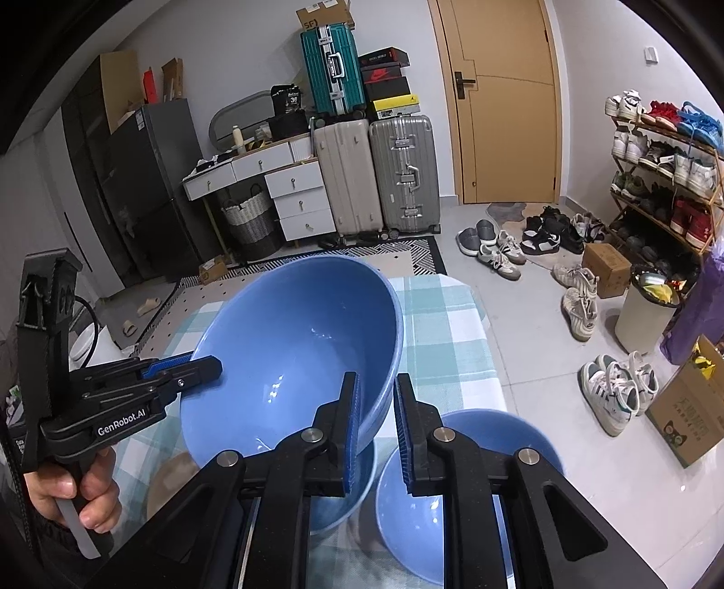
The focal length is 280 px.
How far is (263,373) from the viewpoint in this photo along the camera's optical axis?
0.21 metres

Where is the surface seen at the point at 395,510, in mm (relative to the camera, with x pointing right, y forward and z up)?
(20, 223, -196)

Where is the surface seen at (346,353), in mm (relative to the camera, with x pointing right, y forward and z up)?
(-22, 207, -31)

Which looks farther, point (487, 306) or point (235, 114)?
point (235, 114)

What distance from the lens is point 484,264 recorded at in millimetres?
1510

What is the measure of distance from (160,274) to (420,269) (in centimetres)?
270.9

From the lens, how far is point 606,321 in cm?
100.2

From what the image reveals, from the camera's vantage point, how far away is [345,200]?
5.727 ft

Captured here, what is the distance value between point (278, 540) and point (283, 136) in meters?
2.02

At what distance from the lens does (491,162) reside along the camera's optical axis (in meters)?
2.12

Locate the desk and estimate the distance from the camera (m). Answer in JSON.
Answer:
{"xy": [452, 344], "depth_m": 0.473}

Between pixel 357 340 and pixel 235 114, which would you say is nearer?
pixel 357 340

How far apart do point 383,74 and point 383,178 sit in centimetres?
77.2

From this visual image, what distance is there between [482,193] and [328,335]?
8.576 ft

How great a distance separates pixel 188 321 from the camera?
0.65 meters

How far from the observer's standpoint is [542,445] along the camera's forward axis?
227mm

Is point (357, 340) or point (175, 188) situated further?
point (175, 188)

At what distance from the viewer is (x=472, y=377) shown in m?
0.41
